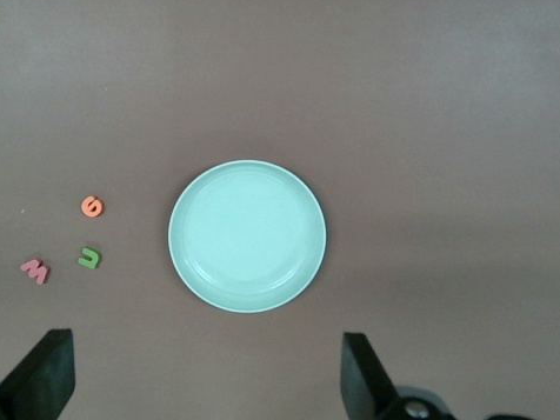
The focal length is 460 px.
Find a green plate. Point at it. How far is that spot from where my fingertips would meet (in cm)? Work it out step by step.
Where the fingertips would meet: at (211, 342), depth ≈ 16.4 cm
Green plate: at (247, 235), depth ≈ 59.4 cm
Ahead = object depth - fingertip depth = 59.4 - 16.4 = 43.0 cm
Right of the fingertips ≈ 1.9 cm
Down from the fingertips ≈ 1.7 cm
Total distance = sqrt(ahead^2 + right^2 + down^2) = sqrt(43.0^2 + 1.9^2 + 1.7^2) = 43.1 cm
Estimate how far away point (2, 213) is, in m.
0.600
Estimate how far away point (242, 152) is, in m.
0.584
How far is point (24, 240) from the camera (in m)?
0.605
